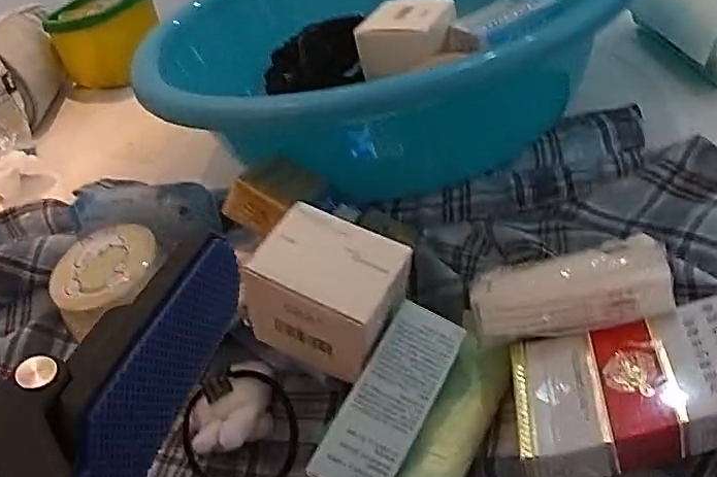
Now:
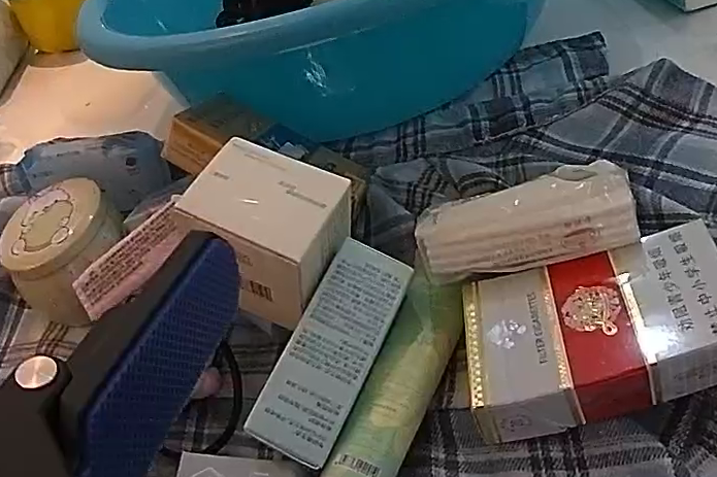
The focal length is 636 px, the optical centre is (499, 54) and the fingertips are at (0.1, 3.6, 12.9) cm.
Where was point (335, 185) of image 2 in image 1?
[397, 253]
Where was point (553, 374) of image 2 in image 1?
[594, 429]
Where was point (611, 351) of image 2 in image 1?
[647, 409]
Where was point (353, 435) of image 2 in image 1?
out of view
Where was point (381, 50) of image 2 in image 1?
[431, 120]
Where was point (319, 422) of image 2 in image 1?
[376, 468]
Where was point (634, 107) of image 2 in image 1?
[669, 180]
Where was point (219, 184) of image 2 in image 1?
[287, 248]
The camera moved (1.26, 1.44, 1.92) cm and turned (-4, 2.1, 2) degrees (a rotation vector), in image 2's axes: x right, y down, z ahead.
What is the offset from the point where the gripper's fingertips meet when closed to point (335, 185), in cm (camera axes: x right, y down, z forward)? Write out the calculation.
In image 1: (397, 253)
Lens distortion: small
Corrected for the turn = (397, 253) rotated by (4, -2.1, -2) degrees = (381, 210)
Parallax in x = 381 - 335 = 46 px
Pixels from centre = 381 - 499 = -118 px
Depth = (focal length × move right - pixels from centre × move ahead) / parallax = (636 × 1.26 - (-118) × 1.92) / 46 = (801.36 - (-226.56)) / 46 = 1027.92 / 46 = 22.3 cm
Right of the camera ≈ -6.0 cm
Down from the camera ≈ 4.8 cm
Offset = (right, down, depth) - fingertips = (-6.0, 4.8, 22.3) - (0.1, 3.6, 12.9) = (-6.1, 1.2, 9.4) cm
If I closed now, would that point be between the fingertips? no
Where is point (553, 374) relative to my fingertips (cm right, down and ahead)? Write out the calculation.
In image 1: (594, 429)
Lens distortion: too large to triangulate
Estimated depth ≈ 16.8 cm
Right of the camera ≈ 1.6 cm
Down from the camera ≈ 9.3 cm
Offset = (right, down, depth) - fingertips = (1.6, 9.3, 16.8) - (0.1, 3.6, 12.9) = (1.5, 5.7, 3.9) cm
If I closed now, would that point be between the fingertips? no
